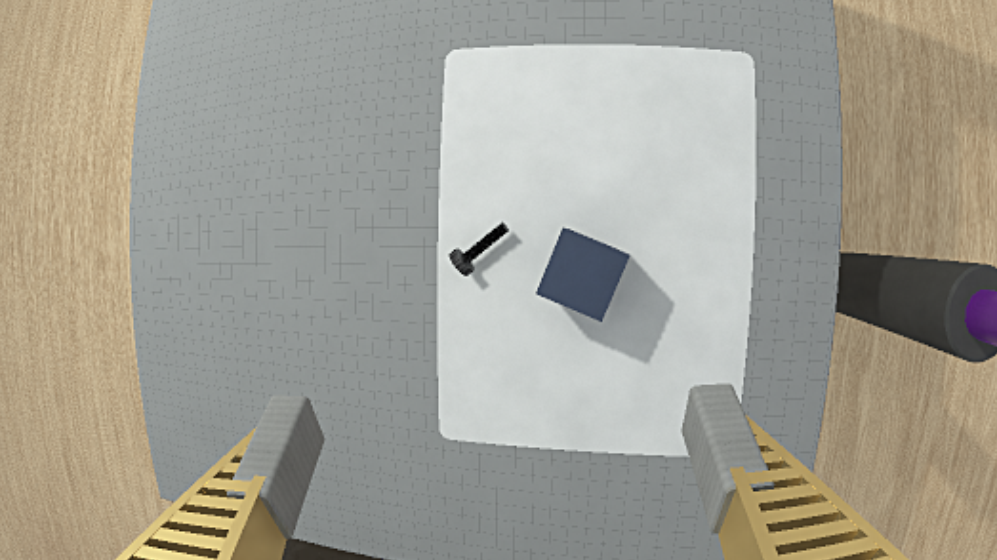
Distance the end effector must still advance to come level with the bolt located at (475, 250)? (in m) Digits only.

0.298

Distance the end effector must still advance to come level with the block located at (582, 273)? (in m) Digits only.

0.245

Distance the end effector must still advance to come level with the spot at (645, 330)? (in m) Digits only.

0.262

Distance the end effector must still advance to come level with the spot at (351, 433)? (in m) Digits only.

0.259

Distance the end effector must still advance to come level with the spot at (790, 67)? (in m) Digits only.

0.340

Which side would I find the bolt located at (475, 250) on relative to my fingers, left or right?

left

